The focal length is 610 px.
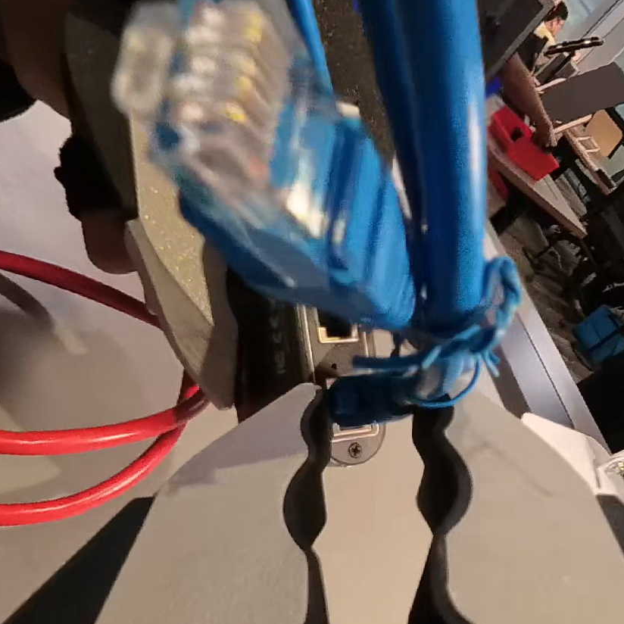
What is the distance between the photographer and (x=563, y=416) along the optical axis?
0.575m

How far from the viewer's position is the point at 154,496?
9.3 cm

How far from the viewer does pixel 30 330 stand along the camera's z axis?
263mm

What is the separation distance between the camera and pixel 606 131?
4.964 meters

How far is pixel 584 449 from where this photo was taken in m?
0.542

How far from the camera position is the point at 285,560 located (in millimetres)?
78

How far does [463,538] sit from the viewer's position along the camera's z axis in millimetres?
79
